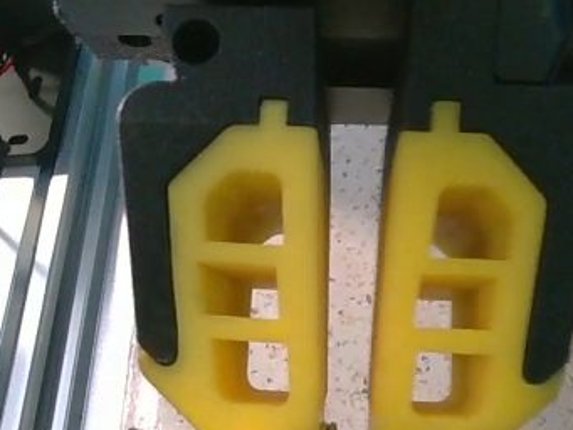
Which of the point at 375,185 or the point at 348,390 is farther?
the point at 375,185

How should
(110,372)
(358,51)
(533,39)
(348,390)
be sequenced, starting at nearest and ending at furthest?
(533,39)
(358,51)
(348,390)
(110,372)

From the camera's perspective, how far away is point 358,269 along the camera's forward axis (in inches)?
11.84

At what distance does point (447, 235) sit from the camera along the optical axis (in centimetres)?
10.0

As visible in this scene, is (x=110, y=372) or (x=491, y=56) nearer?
(x=491, y=56)

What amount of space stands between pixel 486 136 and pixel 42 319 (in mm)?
277

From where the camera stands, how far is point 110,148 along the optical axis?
0.371 m

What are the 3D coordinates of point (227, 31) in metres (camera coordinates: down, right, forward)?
(-0.024, -0.008, 0.089)

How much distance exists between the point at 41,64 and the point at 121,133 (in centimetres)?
32.0

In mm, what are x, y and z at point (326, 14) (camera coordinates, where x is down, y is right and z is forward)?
(-29, 6, 95)

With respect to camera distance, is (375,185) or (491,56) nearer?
(491,56)

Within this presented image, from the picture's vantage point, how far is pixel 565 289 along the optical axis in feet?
0.279

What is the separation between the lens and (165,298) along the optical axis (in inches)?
3.59

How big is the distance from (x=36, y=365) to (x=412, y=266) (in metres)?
0.261

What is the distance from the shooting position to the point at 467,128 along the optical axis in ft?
0.272

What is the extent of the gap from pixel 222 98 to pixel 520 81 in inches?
1.50

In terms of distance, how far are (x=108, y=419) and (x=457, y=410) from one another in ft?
0.754

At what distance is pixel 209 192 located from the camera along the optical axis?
8.8 centimetres

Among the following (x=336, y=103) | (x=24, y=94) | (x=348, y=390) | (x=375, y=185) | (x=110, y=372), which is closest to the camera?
(x=336, y=103)

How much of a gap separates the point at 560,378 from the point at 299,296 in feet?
0.123

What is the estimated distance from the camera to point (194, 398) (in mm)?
93

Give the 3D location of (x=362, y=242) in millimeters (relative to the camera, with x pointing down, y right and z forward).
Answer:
(13, 36, 307)

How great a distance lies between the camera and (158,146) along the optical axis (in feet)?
0.289
